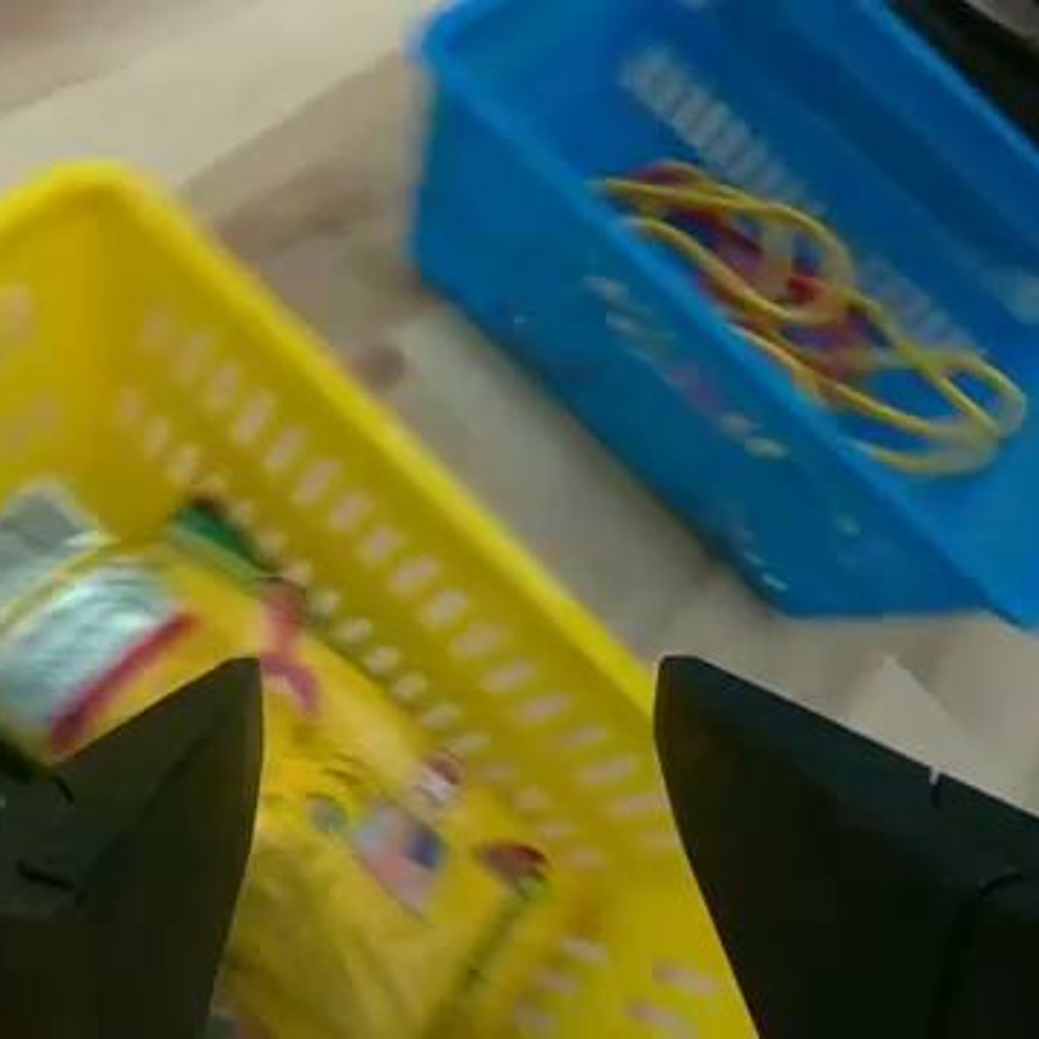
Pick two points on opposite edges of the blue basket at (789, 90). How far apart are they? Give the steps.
Real size ≈ 11.4 cm
Edge pixels: (621, 454), (967, 86)
Apparent size = sqrt((967 - 621)^2 + (454 - 86)^2) = 505 px
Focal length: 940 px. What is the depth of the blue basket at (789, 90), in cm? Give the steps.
Depth = focal length * real size / apparent size = 940 * 11.4 / 505 = 21.2 cm
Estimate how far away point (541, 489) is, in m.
0.206
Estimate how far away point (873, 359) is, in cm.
23.0
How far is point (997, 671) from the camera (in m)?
0.229
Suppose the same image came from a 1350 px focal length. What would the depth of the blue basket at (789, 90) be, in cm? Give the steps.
Depth = focal length * real size / apparent size = 1350 * 11.4 / 505 = 30.5 cm
